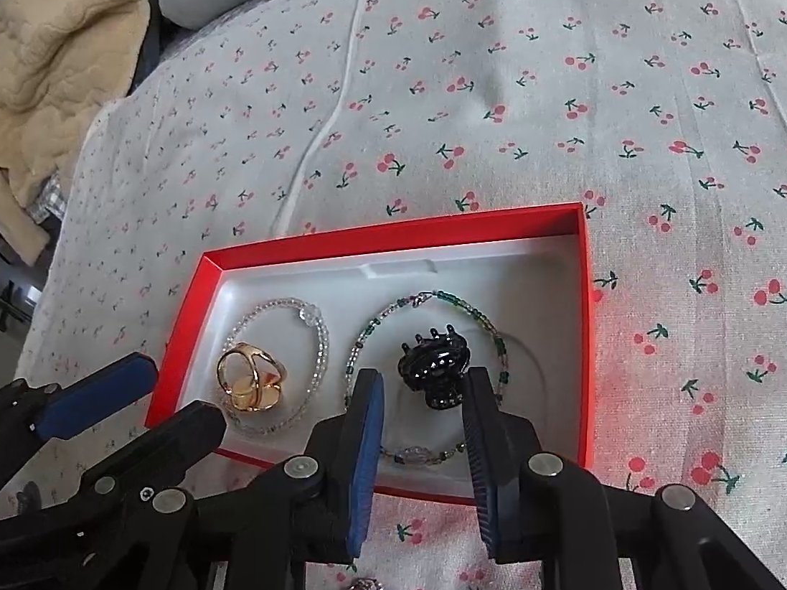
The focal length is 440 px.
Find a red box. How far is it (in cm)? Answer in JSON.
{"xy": [527, 243], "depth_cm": 15.2}
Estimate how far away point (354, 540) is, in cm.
6.6
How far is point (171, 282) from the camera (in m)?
0.288
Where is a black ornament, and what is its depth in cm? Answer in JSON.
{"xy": [435, 367], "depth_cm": 14.0}
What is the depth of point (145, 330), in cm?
26.9
